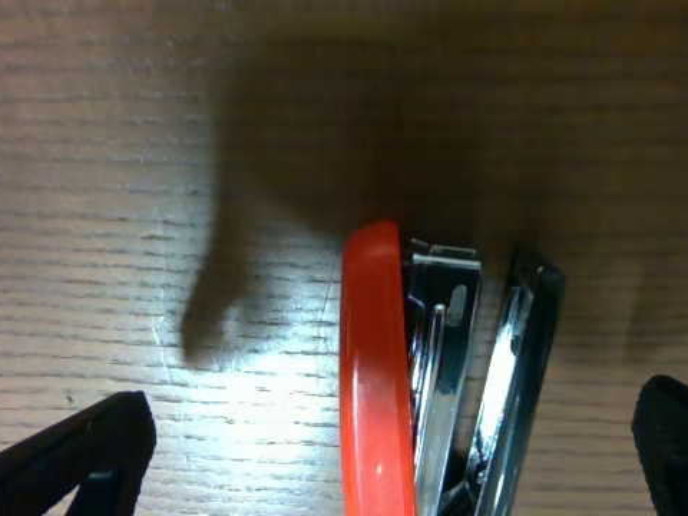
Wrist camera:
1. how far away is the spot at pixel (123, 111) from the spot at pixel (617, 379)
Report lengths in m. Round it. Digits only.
0.12
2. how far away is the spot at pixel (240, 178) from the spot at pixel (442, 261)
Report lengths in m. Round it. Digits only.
0.05
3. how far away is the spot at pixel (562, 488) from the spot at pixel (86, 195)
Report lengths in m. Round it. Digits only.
0.13
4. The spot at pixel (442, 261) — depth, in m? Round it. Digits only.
0.08
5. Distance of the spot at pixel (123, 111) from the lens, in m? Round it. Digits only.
0.10
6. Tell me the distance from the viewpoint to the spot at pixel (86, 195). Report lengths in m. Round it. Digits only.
0.10
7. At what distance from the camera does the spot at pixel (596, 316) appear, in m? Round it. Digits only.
0.10
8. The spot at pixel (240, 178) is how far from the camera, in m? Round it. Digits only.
0.10
